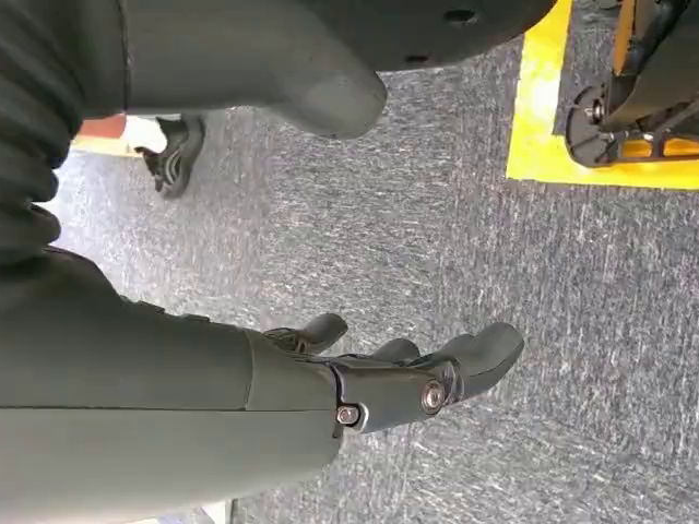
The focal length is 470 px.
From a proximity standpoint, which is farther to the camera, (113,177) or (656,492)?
(113,177)

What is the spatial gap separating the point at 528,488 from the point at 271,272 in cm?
65.8

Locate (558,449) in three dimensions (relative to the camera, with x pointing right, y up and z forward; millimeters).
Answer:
(277, -248, 598)

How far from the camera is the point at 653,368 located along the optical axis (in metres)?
0.512

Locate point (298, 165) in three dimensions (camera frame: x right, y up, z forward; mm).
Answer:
(-101, 197, 979)

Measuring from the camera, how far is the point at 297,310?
3.247 ft

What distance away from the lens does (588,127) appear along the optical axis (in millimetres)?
539

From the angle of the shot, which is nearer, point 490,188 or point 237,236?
point 490,188

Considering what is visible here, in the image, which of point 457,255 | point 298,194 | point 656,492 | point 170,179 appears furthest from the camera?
point 170,179

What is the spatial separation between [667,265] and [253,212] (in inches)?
32.85

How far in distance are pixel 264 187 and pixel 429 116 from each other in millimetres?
450

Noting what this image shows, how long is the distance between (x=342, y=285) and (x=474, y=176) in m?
0.332

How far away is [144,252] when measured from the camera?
1544 mm

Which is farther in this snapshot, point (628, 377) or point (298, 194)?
point (298, 194)

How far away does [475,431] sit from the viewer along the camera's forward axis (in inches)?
27.21

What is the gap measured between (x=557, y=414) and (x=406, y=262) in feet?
1.063

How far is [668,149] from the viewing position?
1.595 feet

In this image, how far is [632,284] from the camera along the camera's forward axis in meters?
0.526

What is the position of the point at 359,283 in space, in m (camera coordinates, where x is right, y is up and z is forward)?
(0.021, -0.039, 0.861)

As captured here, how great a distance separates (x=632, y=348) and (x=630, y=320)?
0.110 feet

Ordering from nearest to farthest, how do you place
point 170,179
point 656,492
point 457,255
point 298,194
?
point 656,492 < point 457,255 < point 298,194 < point 170,179

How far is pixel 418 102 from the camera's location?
759 millimetres

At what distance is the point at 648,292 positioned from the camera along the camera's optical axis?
1.689 feet
